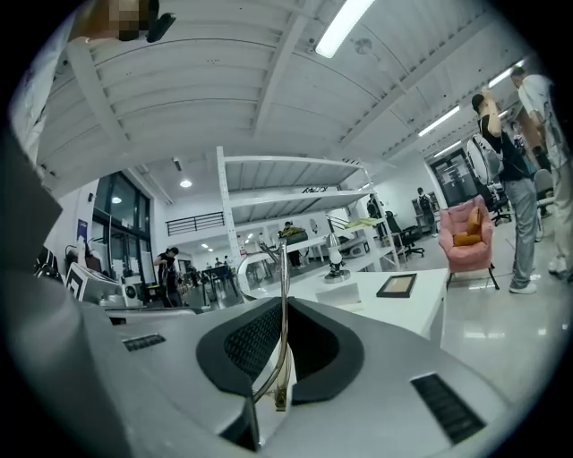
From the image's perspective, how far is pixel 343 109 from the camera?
1.703m

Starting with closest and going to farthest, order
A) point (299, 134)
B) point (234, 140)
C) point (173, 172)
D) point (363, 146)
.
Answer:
1. point (234, 140)
2. point (299, 134)
3. point (363, 146)
4. point (173, 172)

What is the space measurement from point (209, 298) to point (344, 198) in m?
3.261

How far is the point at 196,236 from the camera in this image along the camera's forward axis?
5727 mm

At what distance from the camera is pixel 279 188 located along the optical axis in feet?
5.969

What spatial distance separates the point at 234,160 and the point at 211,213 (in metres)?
6.156

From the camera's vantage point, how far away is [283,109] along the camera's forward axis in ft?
5.163

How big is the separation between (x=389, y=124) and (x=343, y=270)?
3.388 meters

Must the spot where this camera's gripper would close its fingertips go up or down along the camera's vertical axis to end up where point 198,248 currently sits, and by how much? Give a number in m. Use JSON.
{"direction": "down", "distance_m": 0.884}

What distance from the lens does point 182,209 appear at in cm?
581.4

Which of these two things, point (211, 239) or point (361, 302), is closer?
point (361, 302)

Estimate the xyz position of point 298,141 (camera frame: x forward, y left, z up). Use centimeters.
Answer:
(231.2, -23.3, 165.0)

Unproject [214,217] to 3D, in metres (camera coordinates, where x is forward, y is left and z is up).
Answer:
(6.221, 3.553, 0.523)

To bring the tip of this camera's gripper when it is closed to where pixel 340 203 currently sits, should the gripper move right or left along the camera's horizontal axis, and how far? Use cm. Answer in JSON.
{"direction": "right", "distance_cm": 79.2}

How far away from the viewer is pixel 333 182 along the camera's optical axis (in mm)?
2088

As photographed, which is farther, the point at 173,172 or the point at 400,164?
the point at 173,172

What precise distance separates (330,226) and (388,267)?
6.886 ft

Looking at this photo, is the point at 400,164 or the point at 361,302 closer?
the point at 361,302

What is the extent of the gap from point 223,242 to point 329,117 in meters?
6.189

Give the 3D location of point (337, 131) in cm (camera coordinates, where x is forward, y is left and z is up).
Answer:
(220.6, -98.5, 189.3)

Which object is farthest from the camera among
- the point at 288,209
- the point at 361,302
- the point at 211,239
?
the point at 211,239

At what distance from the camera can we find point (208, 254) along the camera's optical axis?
5.772m

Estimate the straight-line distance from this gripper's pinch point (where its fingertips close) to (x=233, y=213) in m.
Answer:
1.145

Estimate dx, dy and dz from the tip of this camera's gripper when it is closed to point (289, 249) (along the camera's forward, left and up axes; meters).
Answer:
(0.904, -0.032, -0.104)

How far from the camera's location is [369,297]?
40.0cm

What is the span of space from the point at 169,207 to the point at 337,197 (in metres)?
7.754

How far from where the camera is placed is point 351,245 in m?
1.705
